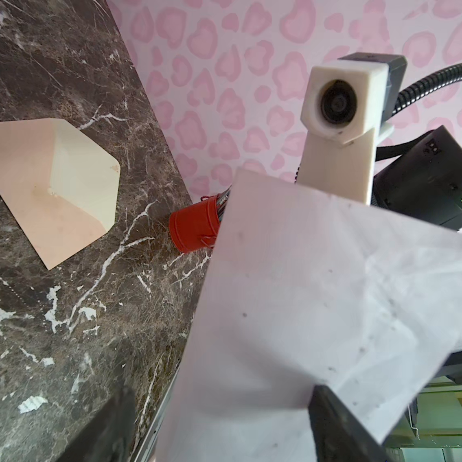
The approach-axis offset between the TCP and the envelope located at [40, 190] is 26.9 centimeters.
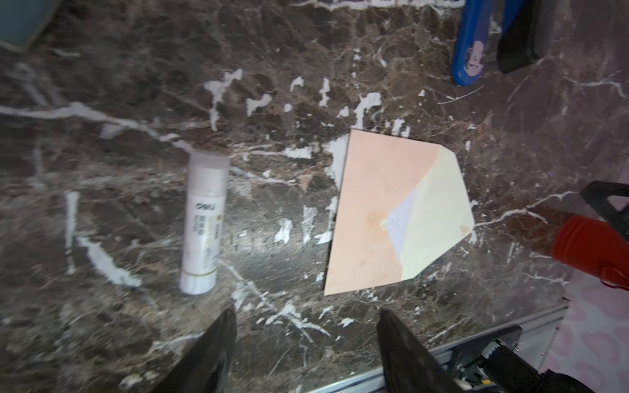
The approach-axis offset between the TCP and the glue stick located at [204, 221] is 6.6 centimeters.
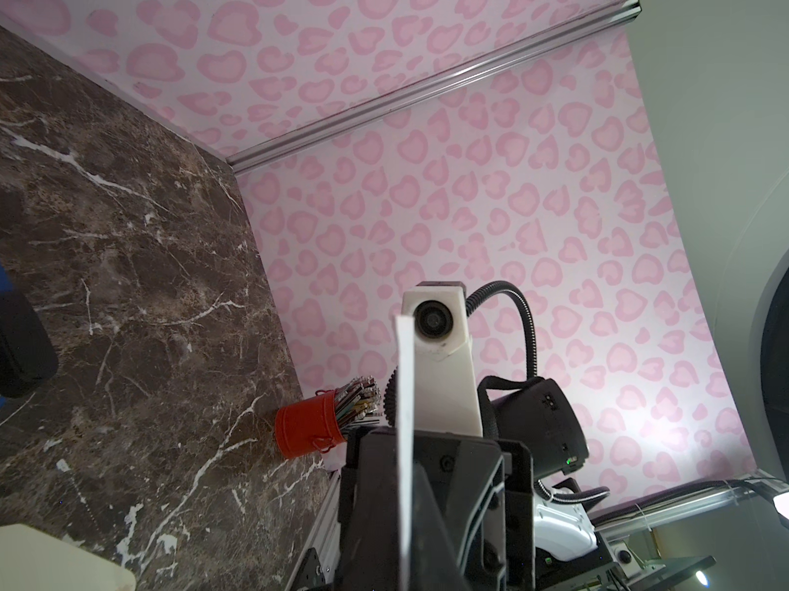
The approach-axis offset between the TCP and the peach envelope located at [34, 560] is 7.5 centimeters.
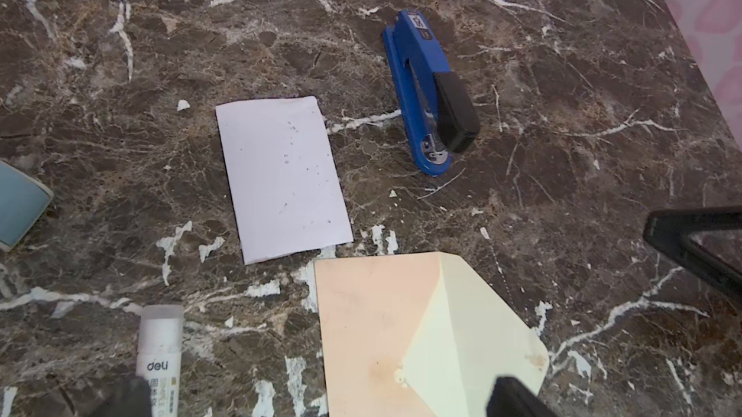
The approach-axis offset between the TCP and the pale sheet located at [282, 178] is 21.7 centimeters.
